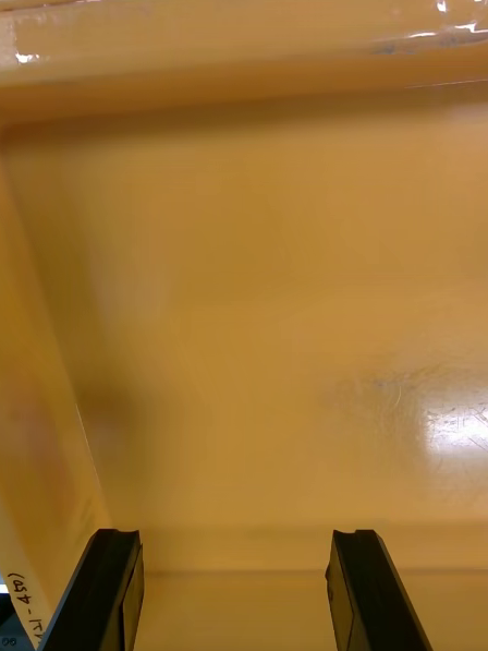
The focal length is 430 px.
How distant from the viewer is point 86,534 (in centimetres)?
23.3

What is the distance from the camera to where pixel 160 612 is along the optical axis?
0.837 ft

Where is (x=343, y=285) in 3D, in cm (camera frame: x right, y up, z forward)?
(4.4, 1.8, 19.2)

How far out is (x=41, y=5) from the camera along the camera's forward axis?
3.90 inches

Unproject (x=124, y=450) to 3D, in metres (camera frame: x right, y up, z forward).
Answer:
(-0.066, -0.069, 0.236)

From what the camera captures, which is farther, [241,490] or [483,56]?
[241,490]

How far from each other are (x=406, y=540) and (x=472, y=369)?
4.71 inches

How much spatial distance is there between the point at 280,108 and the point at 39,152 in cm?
9.8

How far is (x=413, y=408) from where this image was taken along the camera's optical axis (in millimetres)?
217

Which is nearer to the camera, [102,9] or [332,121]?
[102,9]

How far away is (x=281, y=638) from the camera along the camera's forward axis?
24.0 cm

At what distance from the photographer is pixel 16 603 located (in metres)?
0.189

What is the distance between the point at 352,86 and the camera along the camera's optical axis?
14.5 cm

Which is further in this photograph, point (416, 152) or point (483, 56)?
point (416, 152)

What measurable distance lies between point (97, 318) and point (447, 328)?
6.43 inches

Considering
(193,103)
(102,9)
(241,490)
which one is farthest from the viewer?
(241,490)

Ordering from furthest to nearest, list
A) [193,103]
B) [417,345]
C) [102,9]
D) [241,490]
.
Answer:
[241,490]
[417,345]
[193,103]
[102,9]

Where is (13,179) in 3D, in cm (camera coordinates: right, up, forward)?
(-9.6, 6.1, 17.8)

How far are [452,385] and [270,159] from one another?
0.452 ft

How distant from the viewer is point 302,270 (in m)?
0.190

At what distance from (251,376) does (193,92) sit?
12.7cm

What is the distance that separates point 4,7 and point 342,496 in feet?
0.821

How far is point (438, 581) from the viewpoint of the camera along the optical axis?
0.865ft
